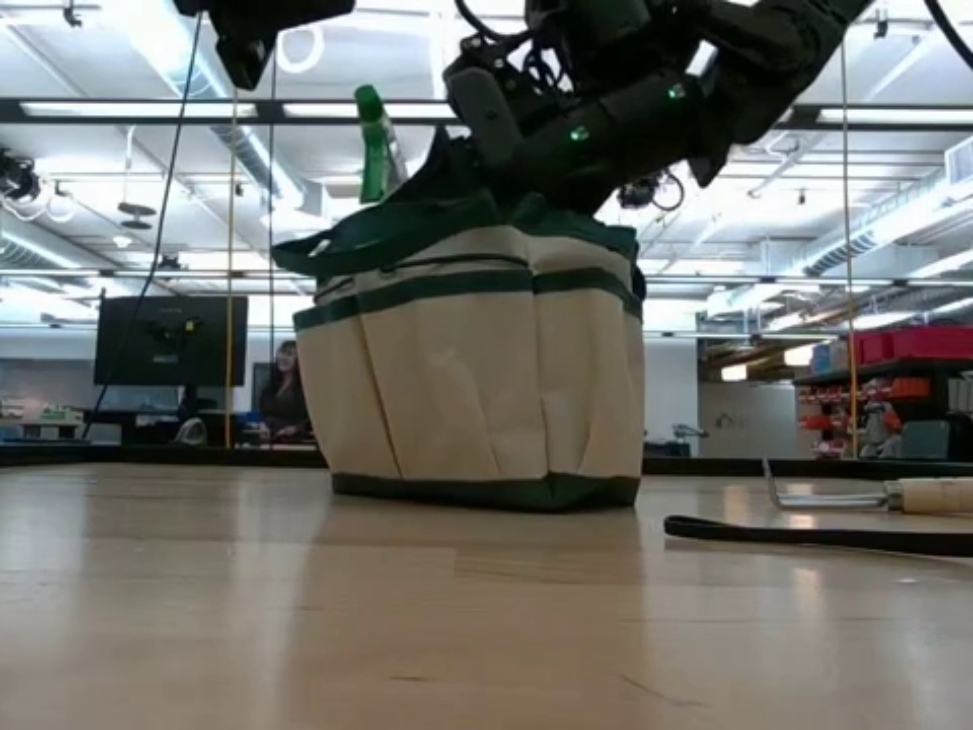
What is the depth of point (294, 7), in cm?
40.0
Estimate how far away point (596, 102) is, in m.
0.375
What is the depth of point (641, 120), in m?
0.369
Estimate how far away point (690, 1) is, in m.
0.366
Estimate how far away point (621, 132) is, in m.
0.370
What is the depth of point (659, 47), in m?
0.386
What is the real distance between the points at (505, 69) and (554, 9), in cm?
6.2
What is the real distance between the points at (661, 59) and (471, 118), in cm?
14.9
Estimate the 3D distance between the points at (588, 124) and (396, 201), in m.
0.116
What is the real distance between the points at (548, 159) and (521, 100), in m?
0.038
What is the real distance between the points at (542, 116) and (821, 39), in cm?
15.7
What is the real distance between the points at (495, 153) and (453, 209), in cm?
5.7
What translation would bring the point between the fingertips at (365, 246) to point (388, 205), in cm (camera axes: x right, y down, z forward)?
1.7, -1.7, -3.2
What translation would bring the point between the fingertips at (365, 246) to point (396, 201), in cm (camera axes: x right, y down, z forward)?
2.1, -1.9, -3.4
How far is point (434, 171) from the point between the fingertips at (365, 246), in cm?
6.8
